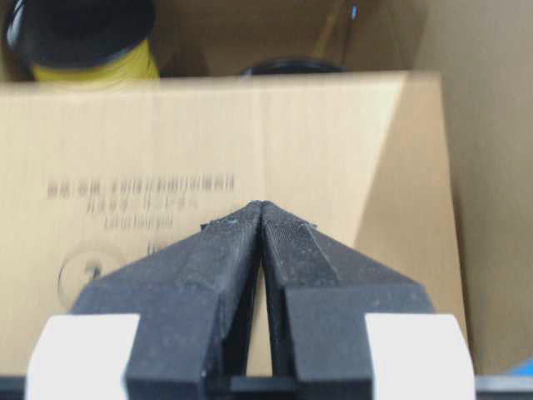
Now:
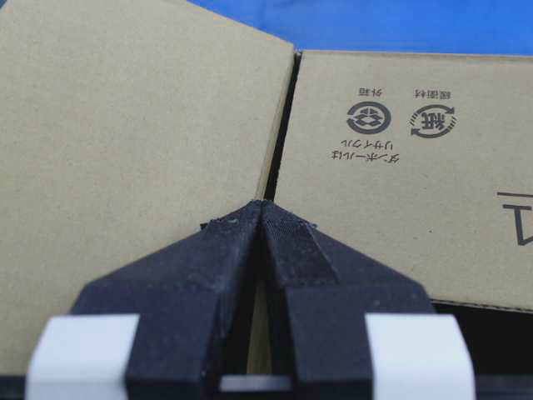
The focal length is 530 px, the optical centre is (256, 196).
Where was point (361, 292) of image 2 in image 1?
on the gripper
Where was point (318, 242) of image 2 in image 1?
on the gripper
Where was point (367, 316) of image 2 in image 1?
on the gripper
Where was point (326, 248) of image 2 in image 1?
on the gripper
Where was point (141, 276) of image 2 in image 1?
on the gripper
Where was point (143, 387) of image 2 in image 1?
on the gripper
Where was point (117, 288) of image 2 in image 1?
on the gripper
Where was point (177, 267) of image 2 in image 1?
on the gripper
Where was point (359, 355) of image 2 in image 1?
on the gripper
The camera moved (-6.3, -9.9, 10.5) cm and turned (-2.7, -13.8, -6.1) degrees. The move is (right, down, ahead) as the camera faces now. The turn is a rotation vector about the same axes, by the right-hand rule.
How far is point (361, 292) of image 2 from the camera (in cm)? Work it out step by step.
In image 1: it moves with the camera, so can't triangulate
Estimated depth ≈ 7.5 cm
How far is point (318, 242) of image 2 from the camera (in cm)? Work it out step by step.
In image 1: it moves with the camera, so can't triangulate
Estimated depth ≈ 10.6 cm
